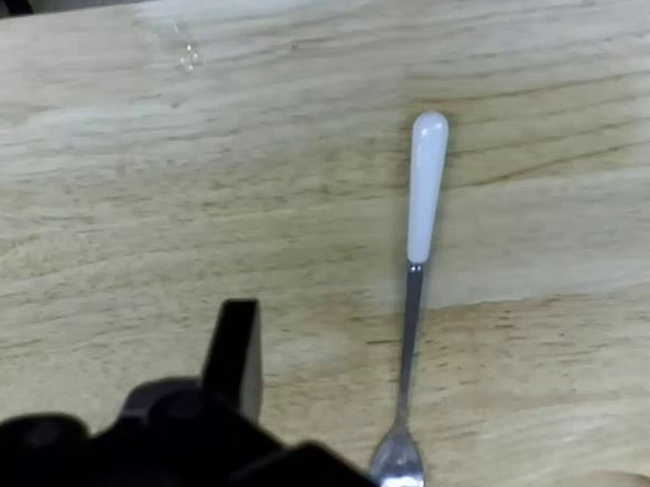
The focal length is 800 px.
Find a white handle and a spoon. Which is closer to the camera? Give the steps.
White handle: pixel (430, 126), depth ≈ 30.9 cm
Spoon: pixel (396, 465), depth ≈ 34.7 cm
Comparison: 30.9 < 34.7
Closer to the camera: white handle
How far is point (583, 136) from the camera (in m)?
0.316
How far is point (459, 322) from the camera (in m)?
0.338
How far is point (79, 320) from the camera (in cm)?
33.9
